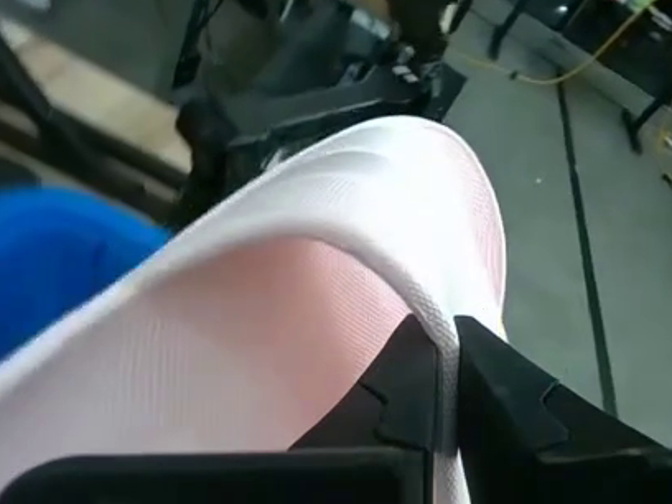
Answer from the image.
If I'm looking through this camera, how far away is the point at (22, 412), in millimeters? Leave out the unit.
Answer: 131
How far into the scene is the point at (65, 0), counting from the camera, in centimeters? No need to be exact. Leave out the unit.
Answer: 227
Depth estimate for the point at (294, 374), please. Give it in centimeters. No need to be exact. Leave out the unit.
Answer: 14
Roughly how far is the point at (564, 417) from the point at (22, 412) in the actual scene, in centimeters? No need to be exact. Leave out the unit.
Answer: 12
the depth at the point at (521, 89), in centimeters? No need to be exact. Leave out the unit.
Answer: 378
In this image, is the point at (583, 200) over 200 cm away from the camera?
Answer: yep
